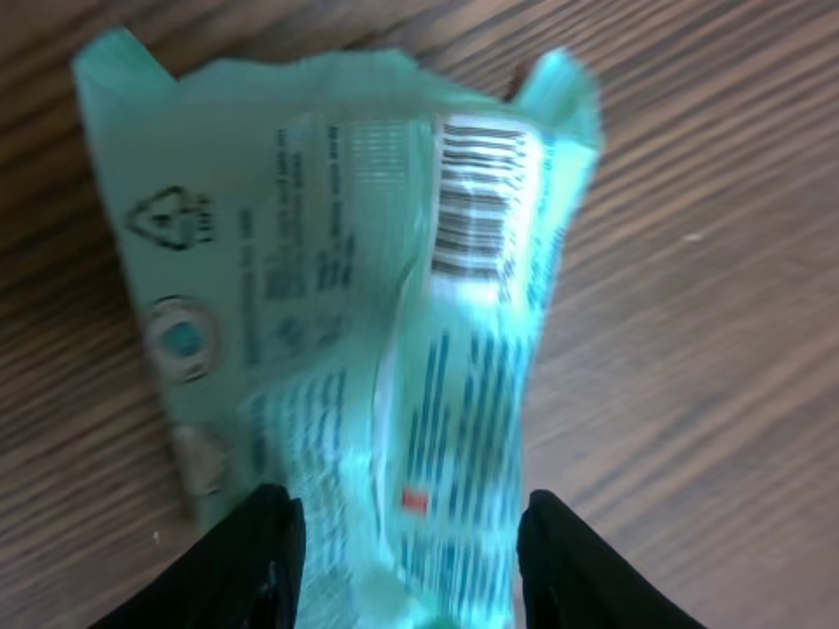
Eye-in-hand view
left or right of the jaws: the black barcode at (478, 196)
right

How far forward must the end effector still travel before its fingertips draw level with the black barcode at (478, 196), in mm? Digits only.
13

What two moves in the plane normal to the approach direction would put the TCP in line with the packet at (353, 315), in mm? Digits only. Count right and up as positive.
-7, +32

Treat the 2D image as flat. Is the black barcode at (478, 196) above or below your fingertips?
above

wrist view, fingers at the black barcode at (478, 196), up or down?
up

